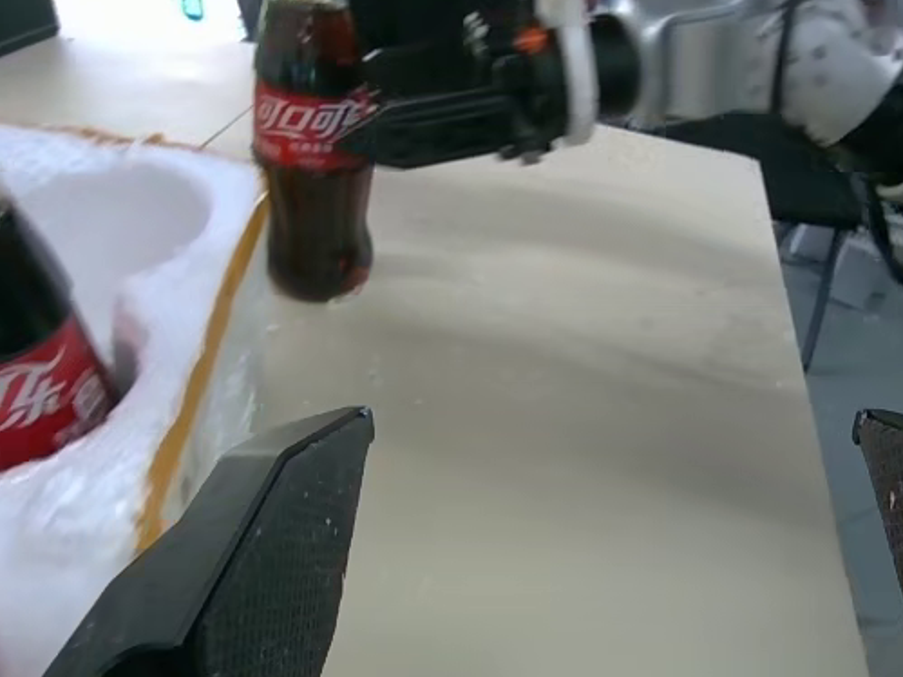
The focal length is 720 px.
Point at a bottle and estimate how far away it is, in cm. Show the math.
Position in the image: (310, 95)
Endpoints: (254, 121), (359, 121)
Span in the image = 359 - 254 = 105 px
Real span ≈ 4.9 cm
Depth = focal length × real span / span in the image = 720 × 4.9 / 105 = 33.6 cm
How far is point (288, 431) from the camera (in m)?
0.088
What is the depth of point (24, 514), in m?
0.154
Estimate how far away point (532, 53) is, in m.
0.296
